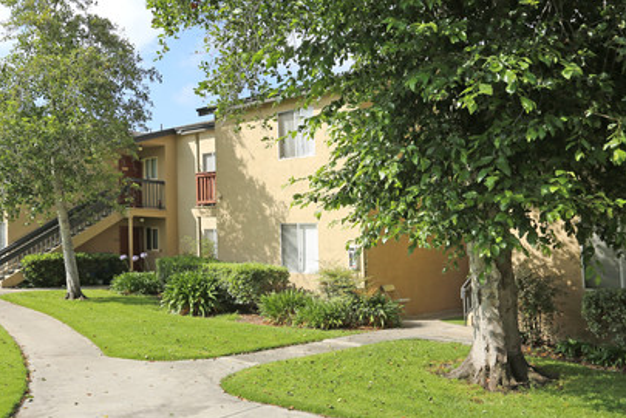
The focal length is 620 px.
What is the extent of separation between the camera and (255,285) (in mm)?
15499

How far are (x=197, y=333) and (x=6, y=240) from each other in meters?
15.8

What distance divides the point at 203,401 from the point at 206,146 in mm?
15982

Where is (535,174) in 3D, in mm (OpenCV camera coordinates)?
(2295, -368, 6449)

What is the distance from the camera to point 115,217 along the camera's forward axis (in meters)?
24.2

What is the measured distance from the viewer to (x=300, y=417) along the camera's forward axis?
714 cm

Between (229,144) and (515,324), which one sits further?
(229,144)

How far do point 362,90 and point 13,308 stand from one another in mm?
12116

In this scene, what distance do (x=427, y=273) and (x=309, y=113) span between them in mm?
5222

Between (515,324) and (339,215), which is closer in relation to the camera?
(515,324)

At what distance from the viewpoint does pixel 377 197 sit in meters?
7.92

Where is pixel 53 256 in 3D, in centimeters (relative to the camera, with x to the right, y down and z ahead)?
(-921, 166, 2168)

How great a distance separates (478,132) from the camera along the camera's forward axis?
772 centimetres

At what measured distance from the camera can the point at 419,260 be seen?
51.8ft

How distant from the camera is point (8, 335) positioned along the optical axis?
12.1 metres

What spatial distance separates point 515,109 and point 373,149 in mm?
1592

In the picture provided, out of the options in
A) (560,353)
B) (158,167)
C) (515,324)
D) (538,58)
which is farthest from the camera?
(158,167)

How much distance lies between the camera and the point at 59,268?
21.8 metres

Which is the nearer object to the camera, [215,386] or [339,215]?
[215,386]

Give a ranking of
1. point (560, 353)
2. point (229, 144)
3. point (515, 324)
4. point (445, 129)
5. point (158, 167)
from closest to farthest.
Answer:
point (445, 129)
point (515, 324)
point (560, 353)
point (229, 144)
point (158, 167)

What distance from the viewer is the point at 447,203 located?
6587mm

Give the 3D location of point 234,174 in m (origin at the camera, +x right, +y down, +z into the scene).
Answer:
(-2.42, -1.08, 18.77)

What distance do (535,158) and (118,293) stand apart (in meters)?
16.2
